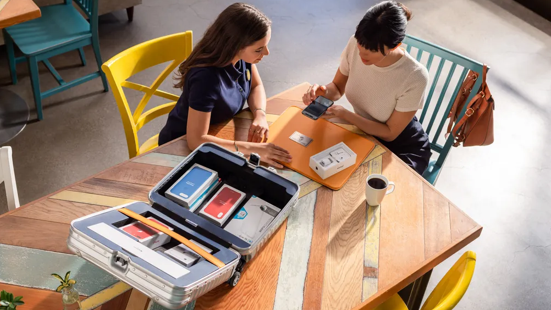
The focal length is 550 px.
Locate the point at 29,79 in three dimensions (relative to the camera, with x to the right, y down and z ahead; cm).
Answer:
(-158, -49, 352)

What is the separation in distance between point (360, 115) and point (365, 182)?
42 centimetres

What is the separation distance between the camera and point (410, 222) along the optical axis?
1.84 m

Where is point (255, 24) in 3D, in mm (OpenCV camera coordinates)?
(-75, -485, 2030)

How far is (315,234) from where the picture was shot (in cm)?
176

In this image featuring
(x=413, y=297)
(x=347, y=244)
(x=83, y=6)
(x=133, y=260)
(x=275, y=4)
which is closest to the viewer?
(x=133, y=260)

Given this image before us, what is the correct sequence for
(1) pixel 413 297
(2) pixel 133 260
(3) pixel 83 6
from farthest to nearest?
(3) pixel 83 6, (1) pixel 413 297, (2) pixel 133 260

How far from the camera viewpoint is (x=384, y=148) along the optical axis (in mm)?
2116

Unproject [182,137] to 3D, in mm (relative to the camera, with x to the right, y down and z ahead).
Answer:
(-349, -65, 2063)

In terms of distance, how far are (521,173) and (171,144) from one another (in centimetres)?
221

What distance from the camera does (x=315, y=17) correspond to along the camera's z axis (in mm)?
4360

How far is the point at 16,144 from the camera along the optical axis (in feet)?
10.3

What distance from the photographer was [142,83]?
11.6 feet

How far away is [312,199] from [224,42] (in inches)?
26.5

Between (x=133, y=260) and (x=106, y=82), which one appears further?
(x=106, y=82)

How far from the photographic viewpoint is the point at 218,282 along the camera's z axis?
1.50m

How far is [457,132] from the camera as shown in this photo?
2.34m

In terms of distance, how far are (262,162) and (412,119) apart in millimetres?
725

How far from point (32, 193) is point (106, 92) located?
892mm

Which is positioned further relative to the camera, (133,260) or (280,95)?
(280,95)

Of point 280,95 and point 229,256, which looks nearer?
point 229,256

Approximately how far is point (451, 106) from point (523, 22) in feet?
8.26

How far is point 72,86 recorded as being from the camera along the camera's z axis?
338 centimetres
